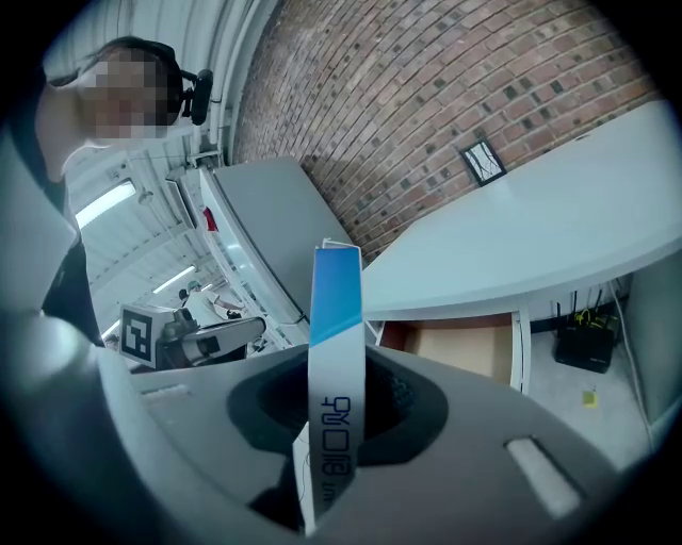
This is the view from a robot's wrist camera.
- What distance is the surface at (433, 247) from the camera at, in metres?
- Close to 0.277m.
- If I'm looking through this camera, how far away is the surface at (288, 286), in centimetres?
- About 67.6cm.
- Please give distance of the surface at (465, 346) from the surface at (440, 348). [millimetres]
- Somewhere around 58mm.
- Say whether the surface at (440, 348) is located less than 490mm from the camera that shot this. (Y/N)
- Y.
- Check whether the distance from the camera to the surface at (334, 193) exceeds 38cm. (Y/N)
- Y.
